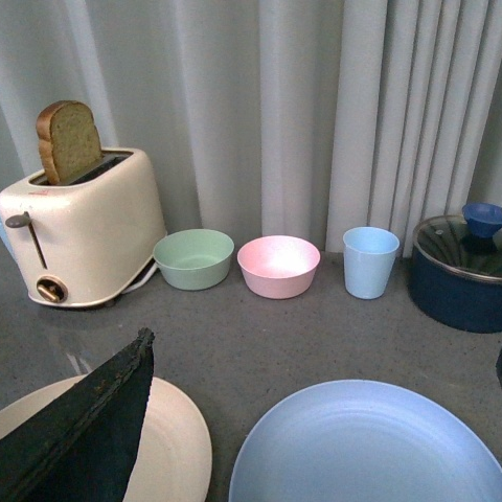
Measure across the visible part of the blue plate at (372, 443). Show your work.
True size ≈ 20.6 cm
Edges: (245, 440), (481, 440)
Apparent size = 481 - 245 = 236 px
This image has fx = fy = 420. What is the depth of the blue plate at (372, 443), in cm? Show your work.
Distance from the camera = focal length · true size / apparent size = 420 · 20.6 / 236 = 36.7 cm
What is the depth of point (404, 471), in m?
0.360
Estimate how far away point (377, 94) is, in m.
0.537
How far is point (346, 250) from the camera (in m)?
0.564
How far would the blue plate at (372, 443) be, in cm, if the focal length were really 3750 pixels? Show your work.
Distance from the camera = focal length · true size / apparent size = 3750 · 20.6 / 236 = 327.3 cm
